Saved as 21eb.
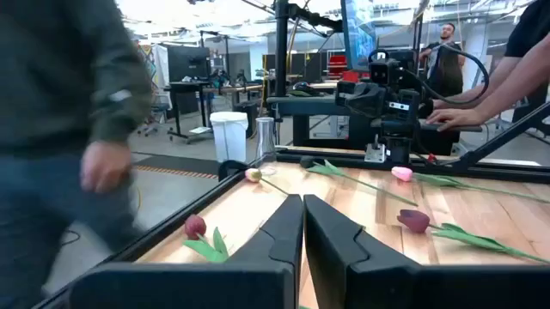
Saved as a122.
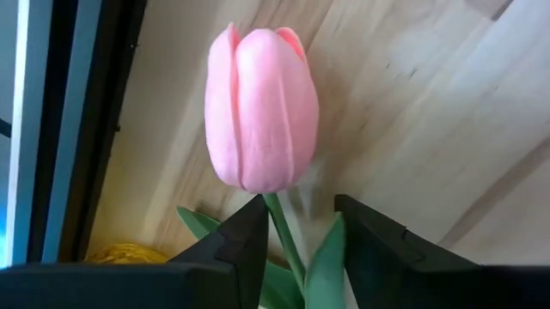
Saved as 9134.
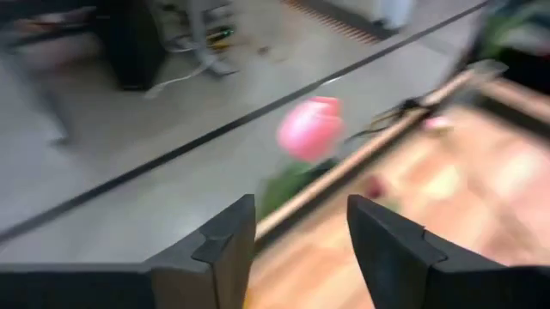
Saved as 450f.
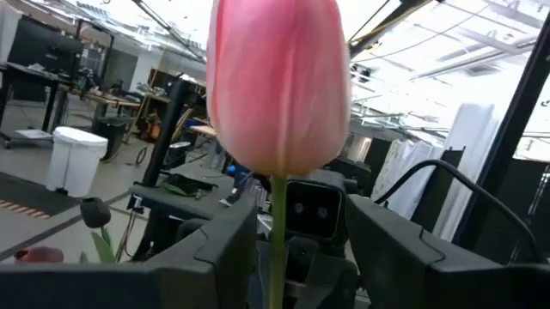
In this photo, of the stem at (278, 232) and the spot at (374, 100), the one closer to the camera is the stem at (278, 232).
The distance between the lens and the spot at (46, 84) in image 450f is 351.5cm.
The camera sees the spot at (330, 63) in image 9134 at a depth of 243.2cm.
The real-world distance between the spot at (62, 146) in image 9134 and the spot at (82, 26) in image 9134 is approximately 106.2cm.
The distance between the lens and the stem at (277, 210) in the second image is 9.8cm.
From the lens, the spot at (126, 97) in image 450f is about 485.5cm away.
